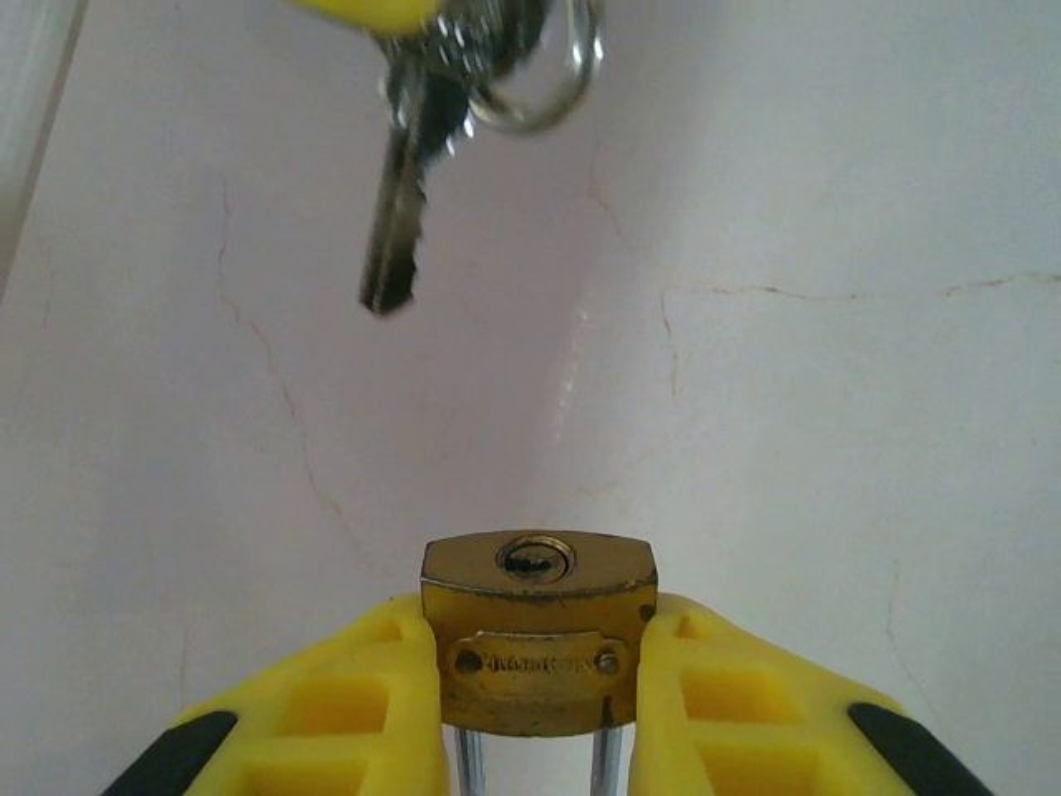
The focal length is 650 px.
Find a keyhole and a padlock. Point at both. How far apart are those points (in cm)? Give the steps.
Keyhole: pixel (531, 561), depth: about 8.4 cm
Padlock: pixel (534, 617), depth: about 7.8 cm
Difference in the image plane: about 0.5 cm
Depth difference = 8.4 - 7.8 = 0.6 cm
Total distance = sqrt(difference in the image plane^2 + depth difference^2) = sqrt(0.5^2 + 0.6^2) = 0.8 cm
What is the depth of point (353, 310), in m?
0.287
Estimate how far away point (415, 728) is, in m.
0.060
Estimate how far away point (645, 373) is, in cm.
21.8
